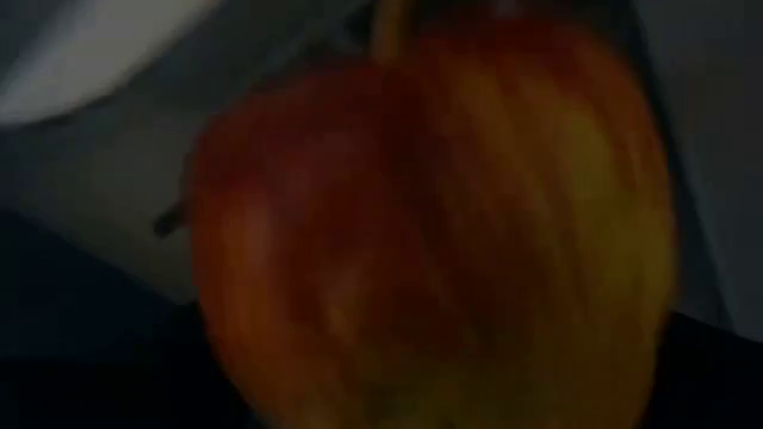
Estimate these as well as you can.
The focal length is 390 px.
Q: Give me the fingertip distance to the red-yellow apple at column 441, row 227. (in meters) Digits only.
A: 0.060
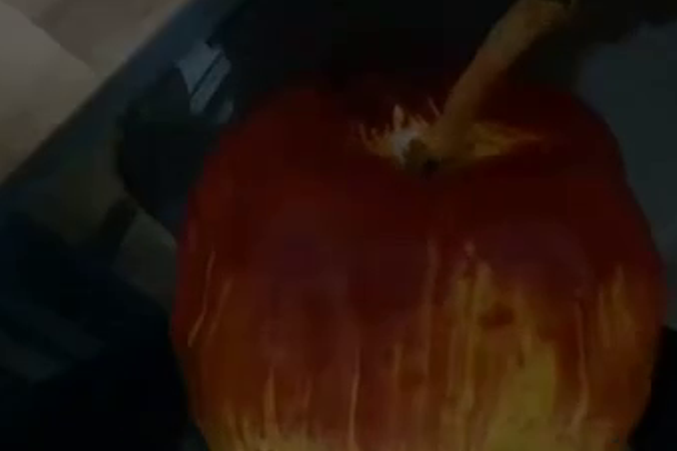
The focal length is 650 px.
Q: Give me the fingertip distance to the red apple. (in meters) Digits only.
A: 0.035
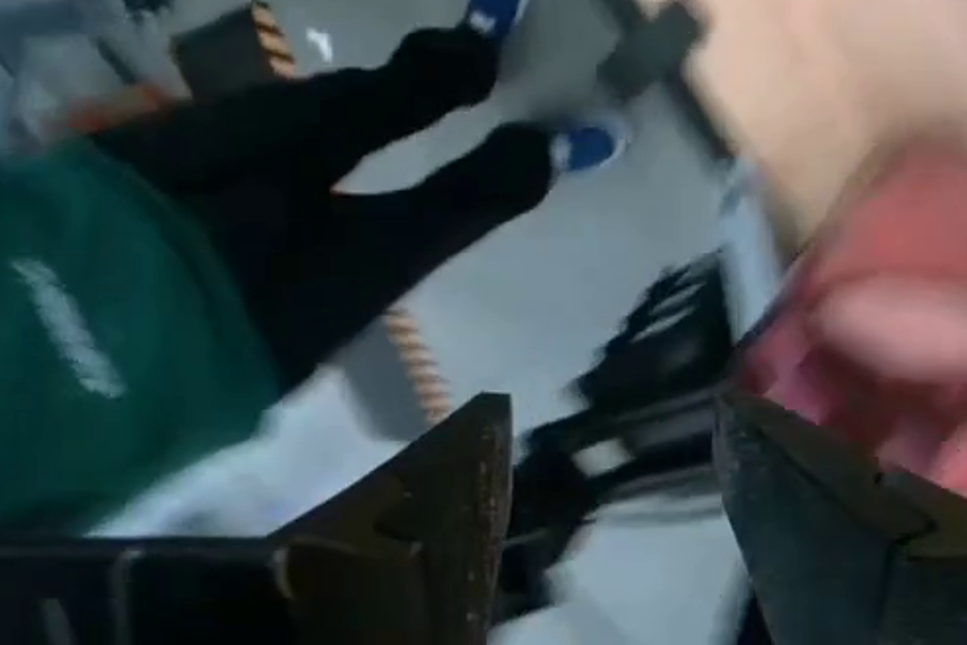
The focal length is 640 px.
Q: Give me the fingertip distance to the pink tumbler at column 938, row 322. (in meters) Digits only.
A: 0.158
